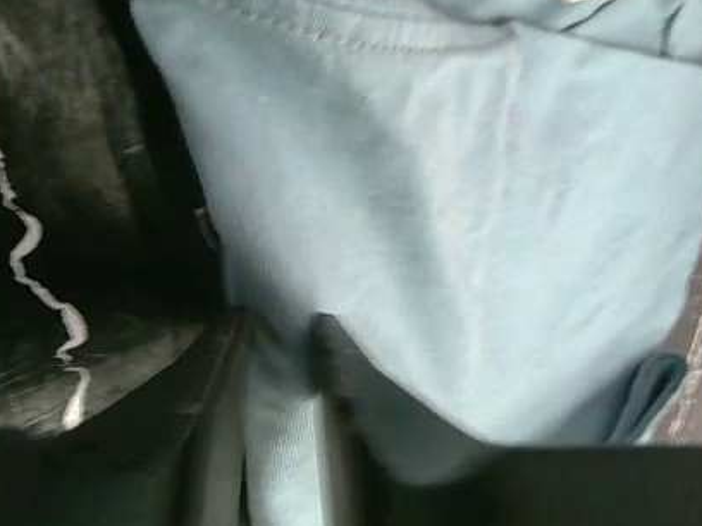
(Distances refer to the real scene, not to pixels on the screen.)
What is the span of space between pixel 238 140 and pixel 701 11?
0.619ft

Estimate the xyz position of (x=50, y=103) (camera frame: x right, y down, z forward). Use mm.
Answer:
(-51, -27, 108)

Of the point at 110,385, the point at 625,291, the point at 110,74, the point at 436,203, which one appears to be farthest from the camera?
the point at 625,291

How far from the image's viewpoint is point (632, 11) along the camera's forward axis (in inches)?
8.42

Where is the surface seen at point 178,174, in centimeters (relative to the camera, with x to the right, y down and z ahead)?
(-3.5, -1.8, 13.1)

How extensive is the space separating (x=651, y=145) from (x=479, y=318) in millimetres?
100

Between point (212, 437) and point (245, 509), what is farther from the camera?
point (245, 509)

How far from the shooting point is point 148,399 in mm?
89

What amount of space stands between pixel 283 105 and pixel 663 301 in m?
0.265

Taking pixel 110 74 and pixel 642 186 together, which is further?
pixel 642 186

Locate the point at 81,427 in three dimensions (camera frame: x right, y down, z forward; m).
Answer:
(-0.033, 0.020, 0.080)

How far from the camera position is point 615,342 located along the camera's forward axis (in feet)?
1.015

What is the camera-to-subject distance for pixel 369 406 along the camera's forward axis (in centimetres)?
9.1

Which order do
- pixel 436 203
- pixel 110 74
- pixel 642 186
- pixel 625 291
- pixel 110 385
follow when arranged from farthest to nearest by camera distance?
pixel 625 291
pixel 642 186
pixel 436 203
pixel 110 385
pixel 110 74

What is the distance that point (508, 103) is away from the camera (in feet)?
0.588

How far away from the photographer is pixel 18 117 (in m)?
0.105

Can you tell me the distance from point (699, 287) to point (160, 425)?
1.315ft

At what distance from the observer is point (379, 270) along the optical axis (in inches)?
6.55

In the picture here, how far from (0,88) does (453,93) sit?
0.312 feet

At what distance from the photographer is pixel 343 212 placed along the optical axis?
14.8 centimetres

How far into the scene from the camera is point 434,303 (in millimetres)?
189

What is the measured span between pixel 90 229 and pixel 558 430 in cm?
24.6

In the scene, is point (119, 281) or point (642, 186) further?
point (642, 186)
